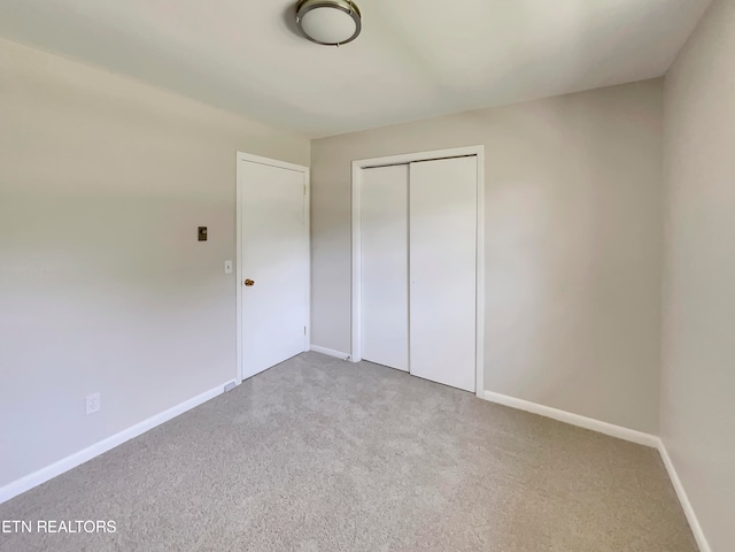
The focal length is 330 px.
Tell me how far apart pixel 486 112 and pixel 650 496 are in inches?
104

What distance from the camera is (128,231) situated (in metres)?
2.13

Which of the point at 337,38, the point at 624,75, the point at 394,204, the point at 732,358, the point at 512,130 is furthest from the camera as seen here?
the point at 394,204

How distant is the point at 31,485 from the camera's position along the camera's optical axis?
5.76 ft

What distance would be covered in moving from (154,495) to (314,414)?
105 cm

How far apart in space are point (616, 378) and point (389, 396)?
1617 mm

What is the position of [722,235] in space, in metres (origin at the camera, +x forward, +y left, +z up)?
(1.30, -1.41, 0.16)

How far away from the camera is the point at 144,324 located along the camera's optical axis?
2248 millimetres

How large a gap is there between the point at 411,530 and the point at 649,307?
194cm

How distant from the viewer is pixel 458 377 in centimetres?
287

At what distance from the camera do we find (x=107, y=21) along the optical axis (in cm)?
153

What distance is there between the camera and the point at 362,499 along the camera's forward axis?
1.68 meters

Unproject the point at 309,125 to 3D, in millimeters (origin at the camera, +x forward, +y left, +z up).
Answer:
(3080, 547, 1414)

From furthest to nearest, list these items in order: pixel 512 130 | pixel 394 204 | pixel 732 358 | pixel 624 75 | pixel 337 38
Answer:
pixel 394 204 → pixel 512 130 → pixel 624 75 → pixel 337 38 → pixel 732 358

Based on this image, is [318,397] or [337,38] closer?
[337,38]

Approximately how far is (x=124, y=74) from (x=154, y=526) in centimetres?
255

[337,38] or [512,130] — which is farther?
[512,130]

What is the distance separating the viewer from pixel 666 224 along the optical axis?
6.36 ft

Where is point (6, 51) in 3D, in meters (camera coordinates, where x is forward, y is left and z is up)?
(1.65, 1.82, 1.13)

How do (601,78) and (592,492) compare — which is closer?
(592,492)

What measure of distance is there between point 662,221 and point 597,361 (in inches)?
38.7

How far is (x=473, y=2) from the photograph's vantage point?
1.40m

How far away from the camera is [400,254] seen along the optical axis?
124 inches
